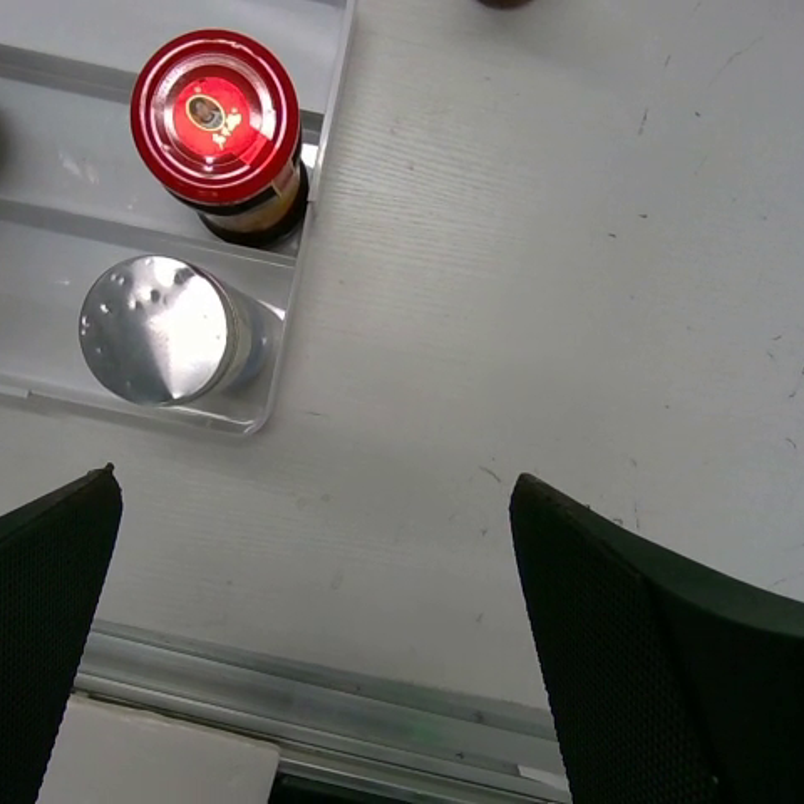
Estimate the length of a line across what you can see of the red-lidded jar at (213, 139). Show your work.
Actual span ~ 6.4 cm
Edge pixels: (137, 149), (300, 129)
Span in pixels = sqrt((300 - 137)**2 + (149 - 129)**2) = 164 px
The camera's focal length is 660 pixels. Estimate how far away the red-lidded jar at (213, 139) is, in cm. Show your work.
Depth = focal length * actual span / span in pixels = 660 * 6.4 / 164 = 25.8 cm
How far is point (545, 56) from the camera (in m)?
0.387
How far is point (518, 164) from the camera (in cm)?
39.2
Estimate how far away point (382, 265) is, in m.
0.397
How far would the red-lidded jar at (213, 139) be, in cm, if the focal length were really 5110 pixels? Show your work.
Depth = focal length * actual span / span in pixels = 5110 * 6.4 / 164 = 199.4 cm
